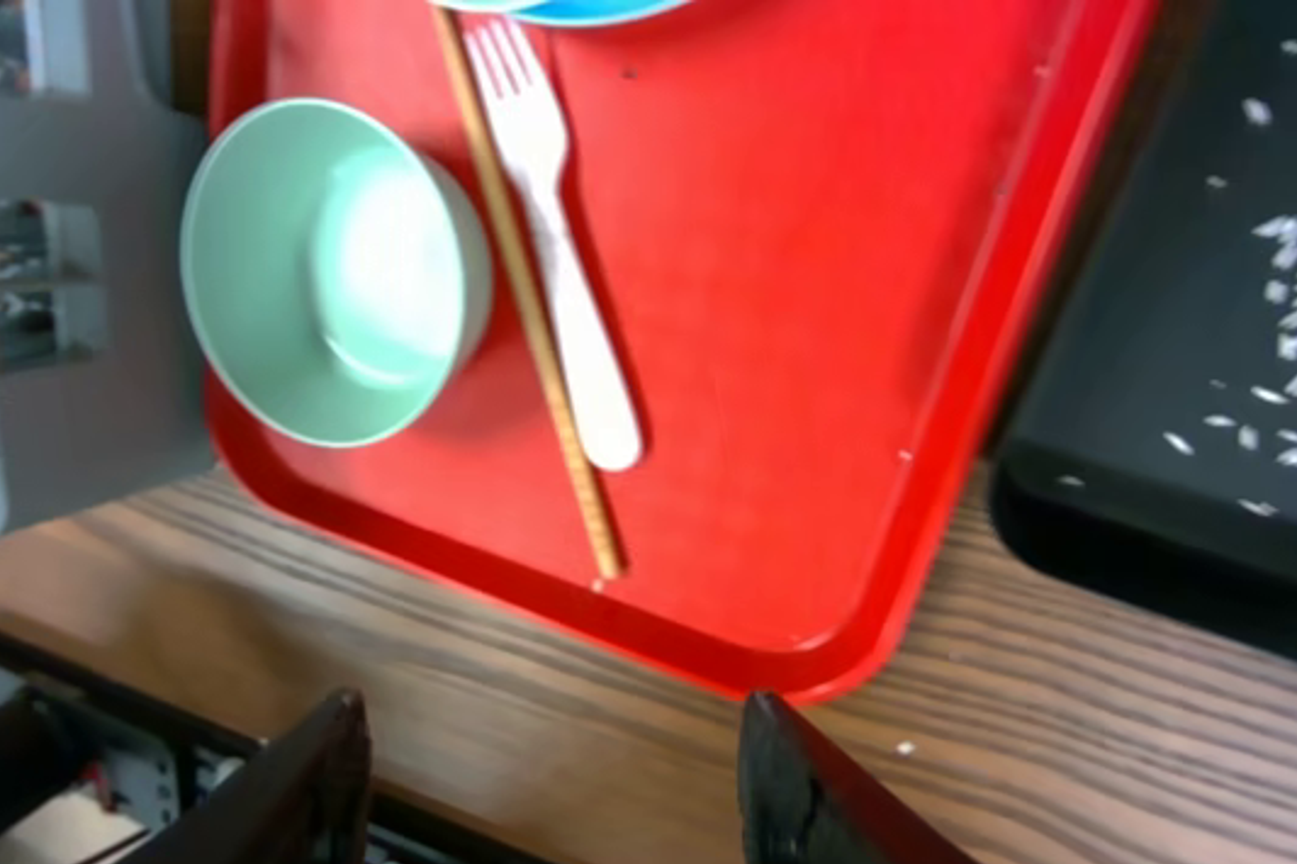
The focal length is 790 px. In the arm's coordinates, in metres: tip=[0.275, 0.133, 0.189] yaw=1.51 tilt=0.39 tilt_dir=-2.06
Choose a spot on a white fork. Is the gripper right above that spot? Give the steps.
White fork: pixel (524, 113)
Where the gripper would land: (757, 397)
Gap right in the picture ≈ -0.084 m
Gap up in the picture ≈ 0.094 m
Picture right, in the arm's axes = (cos(yaw), sin(yaw)) = (cos(1.51), sin(1.51)) = (0.061, 0.998)
Picture up, in the arm's axes = (-sin(yaw), cos(yaw)) = (-0.998, 0.061)
Move = gap right × picture right + gap up × picture up = -0.084 × (0.061, 0.998) + 0.094 × (-0.998, 0.061) = (-0.099, -0.078) m
Target = tip + move = (0.275, 0.133) + (-0.099, -0.078) = (0.176, 0.055) m
Distance to move = √((-0.099)² + (-0.078)²) = 0.126 m
Lined up (within 0.02 m)? 0.126 ≥ 0.02, so no
